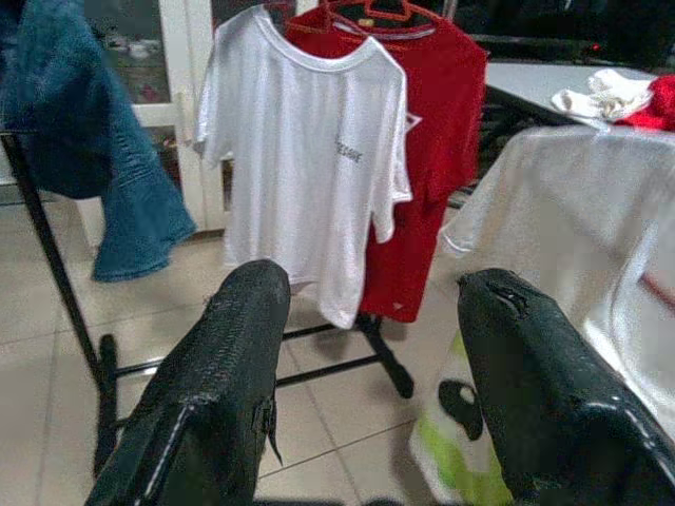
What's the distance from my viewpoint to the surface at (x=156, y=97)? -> 1.188 meters
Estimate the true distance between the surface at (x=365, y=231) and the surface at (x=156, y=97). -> 0.805 meters
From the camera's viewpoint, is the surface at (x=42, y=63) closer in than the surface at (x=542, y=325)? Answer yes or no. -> no
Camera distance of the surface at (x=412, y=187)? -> 0.782 meters
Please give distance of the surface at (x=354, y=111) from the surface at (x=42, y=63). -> 0.413 meters
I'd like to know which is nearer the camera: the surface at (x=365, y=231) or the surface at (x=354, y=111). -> the surface at (x=354, y=111)
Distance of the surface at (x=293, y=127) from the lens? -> 0.717 meters
